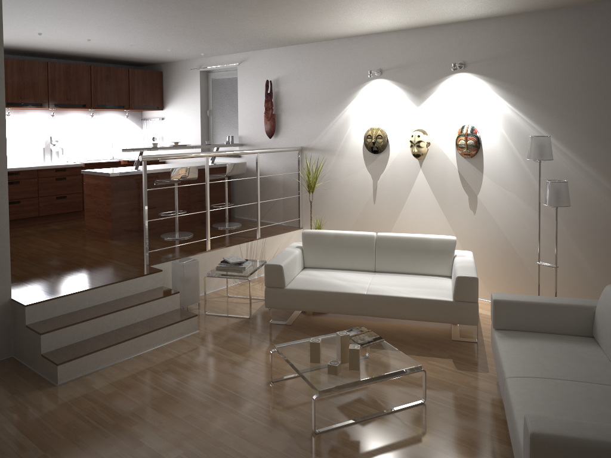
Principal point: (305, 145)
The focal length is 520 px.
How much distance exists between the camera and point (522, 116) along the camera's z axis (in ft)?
16.2

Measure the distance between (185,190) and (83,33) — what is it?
231 centimetres

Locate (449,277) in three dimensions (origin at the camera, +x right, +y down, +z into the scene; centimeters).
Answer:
(130, 119, 473)

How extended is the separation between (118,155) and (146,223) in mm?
4044

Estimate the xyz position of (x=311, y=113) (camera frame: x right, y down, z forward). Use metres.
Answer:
(0.08, -0.40, 6.57)

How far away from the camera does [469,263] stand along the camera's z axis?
4.44 metres

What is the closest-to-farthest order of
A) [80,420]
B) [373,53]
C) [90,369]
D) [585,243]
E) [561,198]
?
[80,420], [90,369], [561,198], [585,243], [373,53]

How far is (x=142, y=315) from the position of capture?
4377mm

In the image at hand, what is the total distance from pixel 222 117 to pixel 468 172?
395cm

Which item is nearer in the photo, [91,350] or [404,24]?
[91,350]

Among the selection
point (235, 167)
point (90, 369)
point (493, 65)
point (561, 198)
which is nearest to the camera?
point (90, 369)

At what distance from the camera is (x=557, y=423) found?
81.7 inches

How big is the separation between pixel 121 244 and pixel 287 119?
8.30 ft

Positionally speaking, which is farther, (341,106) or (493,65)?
(341,106)

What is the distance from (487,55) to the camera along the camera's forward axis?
5123 millimetres

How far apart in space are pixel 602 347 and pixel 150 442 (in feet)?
8.86

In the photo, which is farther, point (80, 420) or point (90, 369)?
point (90, 369)

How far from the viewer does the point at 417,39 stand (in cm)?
560

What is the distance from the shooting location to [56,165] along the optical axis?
23.7 feet

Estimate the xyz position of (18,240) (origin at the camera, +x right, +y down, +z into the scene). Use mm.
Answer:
(-3360, 1116, 6124)

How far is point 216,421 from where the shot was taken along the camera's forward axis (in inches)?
123

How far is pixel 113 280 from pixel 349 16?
320 cm

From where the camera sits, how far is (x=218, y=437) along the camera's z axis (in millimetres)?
2974
